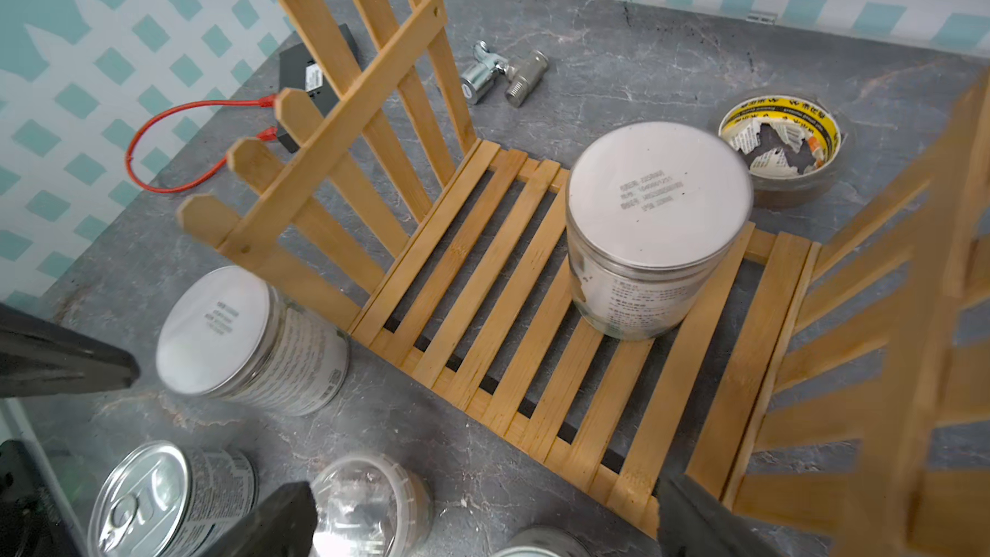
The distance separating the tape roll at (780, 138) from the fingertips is 36.3 centimeters.
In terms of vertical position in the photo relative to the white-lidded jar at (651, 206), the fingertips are further down.
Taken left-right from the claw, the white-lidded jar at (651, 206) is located 8.1 centimeters to the right.
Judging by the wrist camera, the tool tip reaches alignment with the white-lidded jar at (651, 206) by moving up.
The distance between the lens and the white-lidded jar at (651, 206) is 18.4 centimeters.
